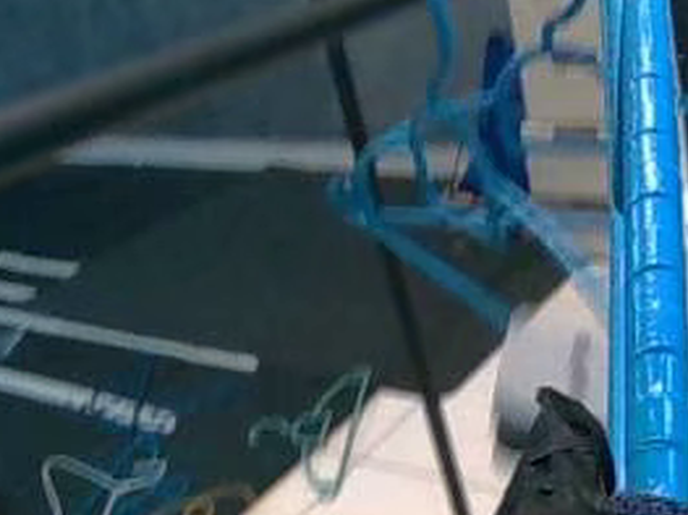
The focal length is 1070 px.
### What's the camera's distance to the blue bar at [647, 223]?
0.109 meters

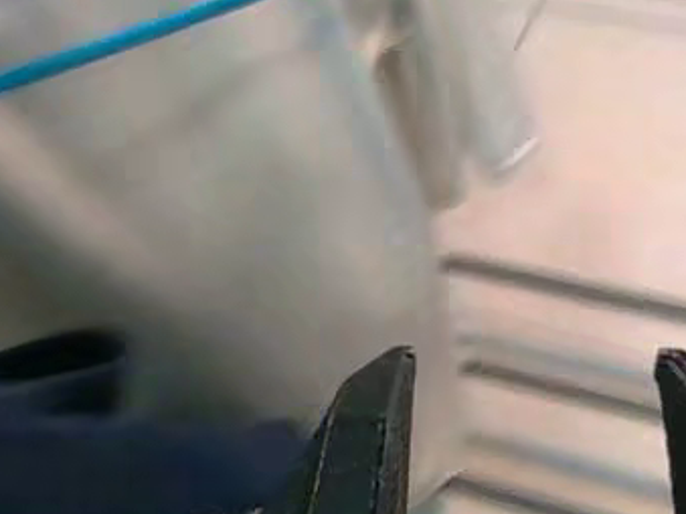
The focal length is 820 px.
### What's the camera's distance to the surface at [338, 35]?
0.429 meters

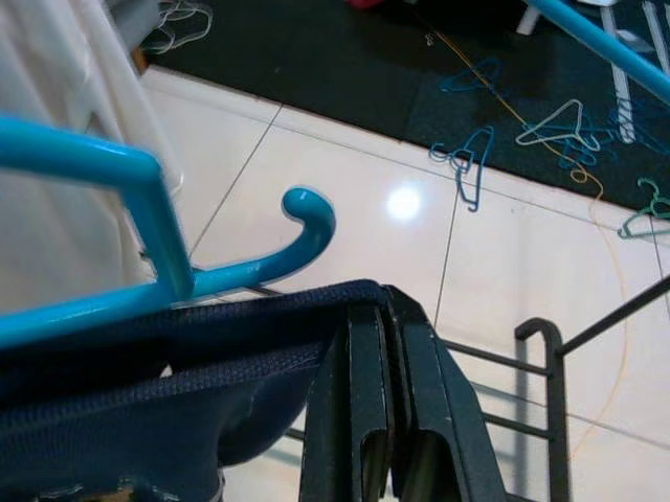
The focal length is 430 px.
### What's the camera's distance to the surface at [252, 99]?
1.109 meters

